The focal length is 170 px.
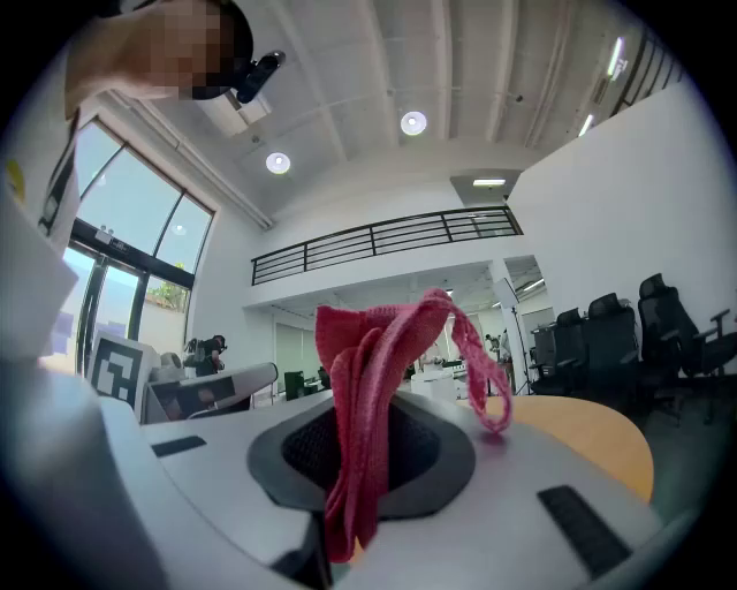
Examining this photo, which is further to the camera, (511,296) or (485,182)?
(485,182)

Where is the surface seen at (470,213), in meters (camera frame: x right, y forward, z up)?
(2.326, 3.276, 2.000)

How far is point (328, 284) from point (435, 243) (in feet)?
7.33

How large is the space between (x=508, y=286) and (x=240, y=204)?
592.0cm

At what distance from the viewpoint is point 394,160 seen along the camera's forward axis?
12.858 feet

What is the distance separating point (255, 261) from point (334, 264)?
7.734 feet

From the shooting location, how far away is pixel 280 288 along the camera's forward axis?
3.53 m

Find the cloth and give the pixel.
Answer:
(369,403)

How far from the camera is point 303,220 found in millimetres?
4164

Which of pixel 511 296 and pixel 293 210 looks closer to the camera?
pixel 511 296

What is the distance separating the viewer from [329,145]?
366.3 centimetres

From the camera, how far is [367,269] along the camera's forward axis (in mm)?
3180

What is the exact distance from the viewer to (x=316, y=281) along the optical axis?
3.37 m

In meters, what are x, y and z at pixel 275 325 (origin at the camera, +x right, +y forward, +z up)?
(-2.618, 4.720, -0.637)

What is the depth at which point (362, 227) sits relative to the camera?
355.7cm

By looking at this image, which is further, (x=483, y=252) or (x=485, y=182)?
(x=485, y=182)

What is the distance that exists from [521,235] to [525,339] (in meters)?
2.04

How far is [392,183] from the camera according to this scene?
3.86 metres
